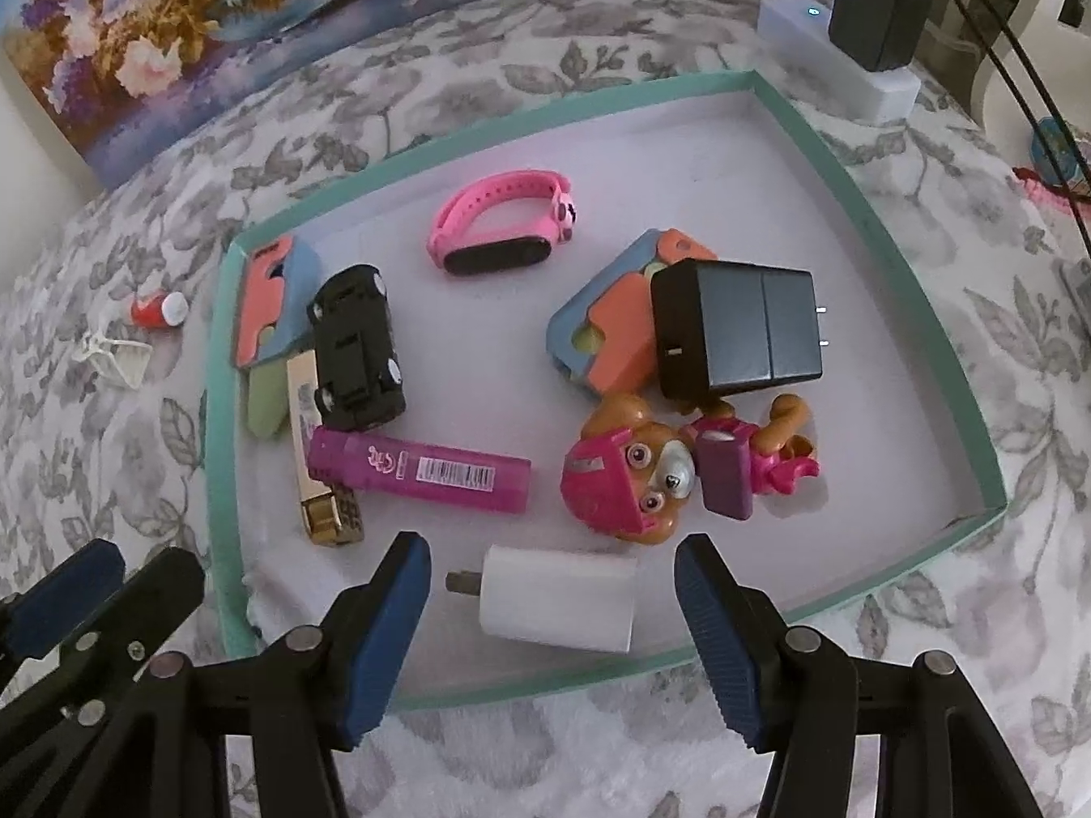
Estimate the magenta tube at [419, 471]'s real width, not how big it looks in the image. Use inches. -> Approx. 0.8 in.
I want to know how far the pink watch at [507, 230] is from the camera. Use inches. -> Approx. 7.8 in.
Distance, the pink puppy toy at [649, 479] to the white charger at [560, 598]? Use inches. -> Approx. 1.7 in.
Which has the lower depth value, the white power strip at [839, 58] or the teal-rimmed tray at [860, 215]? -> The teal-rimmed tray.
